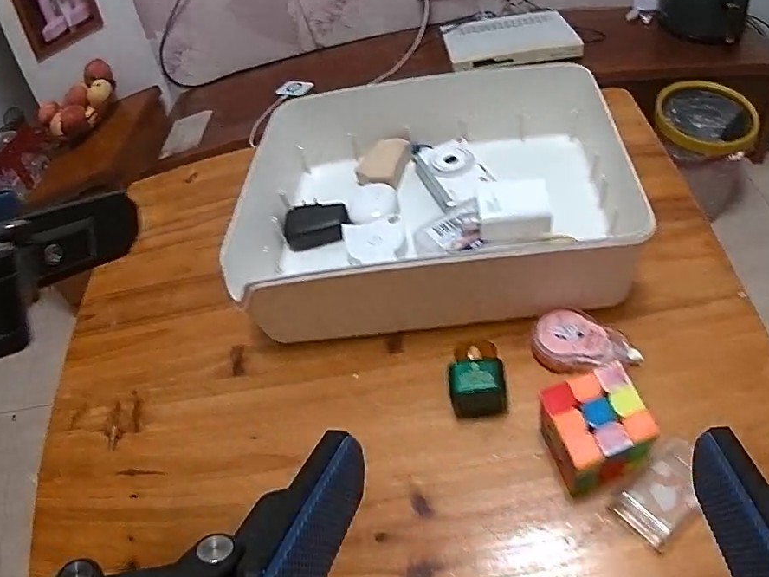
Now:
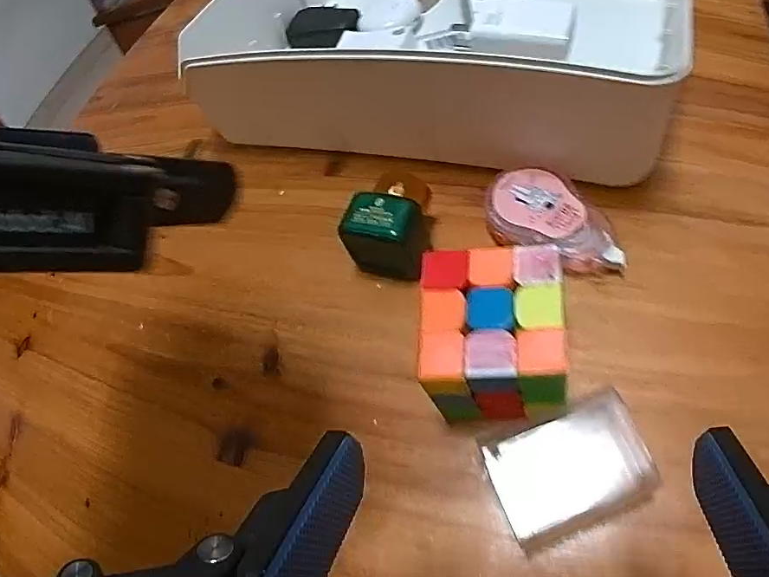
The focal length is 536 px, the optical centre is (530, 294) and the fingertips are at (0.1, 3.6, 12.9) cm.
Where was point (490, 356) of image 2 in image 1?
[613, 439]
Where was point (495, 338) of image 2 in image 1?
[611, 428]
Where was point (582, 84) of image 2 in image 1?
[589, 253]
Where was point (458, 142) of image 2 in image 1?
[495, 306]
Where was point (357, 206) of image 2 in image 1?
[458, 374]
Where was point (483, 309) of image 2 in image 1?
[594, 414]
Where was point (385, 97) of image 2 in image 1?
[444, 288]
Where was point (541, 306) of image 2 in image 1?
[627, 400]
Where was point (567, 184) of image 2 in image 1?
[584, 315]
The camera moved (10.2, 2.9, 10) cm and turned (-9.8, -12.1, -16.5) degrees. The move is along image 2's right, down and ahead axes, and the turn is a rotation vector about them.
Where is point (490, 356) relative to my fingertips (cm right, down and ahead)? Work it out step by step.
Match in image 1: (613, 439)
Lens distortion: small
Without the rotation = (613, 439) rotated by (9.8, 12.1, 16.5) degrees = (695, 384)
Parallax in x = 695 - 490 = 205 px
Pixels from centre = 695 - 530 = 165 px
Depth = (focal length · move right - pixels from centre · move ahead) / parallax = (536 · 10.2 - 165 · 10) / 205 = (5467.2 - 1650) / 205 = 3817.2 / 205 = 18.6 cm
Right of the camera = (x - centre x) · depth / focal length = (490 - 530) · 18.6 / 536 = -1.4 cm
Down from the camera = (y - centre y) · depth / focal length = (356 - 294) · 18.6 / 536 = 2.2 cm
From the fingertips = (right, down, depth) - fingertips = (-1.4, 2.2, 18.6) - (0.1, 3.6, 12.9) = (-1.5, -1.4, 5.7) cm
Would the fingertips close on that exact spot? no
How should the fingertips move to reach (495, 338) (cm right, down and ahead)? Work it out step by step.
Match in image 1: (611, 428)
Lens distortion: small
Without the rotation = (611, 428) rotated by (9.8, 12.1, 16.5) degrees = (696, 373)
Parallax in x = 696 - 495 = 201 px
Pixels from centre = 696 - 530 = 166 px
Depth = (focal length · move right - pixels from centre · move ahead) / parallax = (536 · 10.2 - 166 · 10) / 201 = (5467.2 - 1660) / 201 = 3807.2 / 201 = 18.9 cm
Right of the camera = (x - centre x) · depth / focal length = (495 - 530) · 18.9 / 536 = -1.2 cm
Down from the camera = (y - centre y) · depth / focal length = (338 - 294) · 18.9 / 536 = 1.6 cm
From the fingertips = (right, down, depth) - fingertips = (-1.2, 1.6, 18.9) - (0.1, 3.6, 12.9) = (-1.3, -2.0, 6.0) cm
Would the fingertips close on that exact spot? no
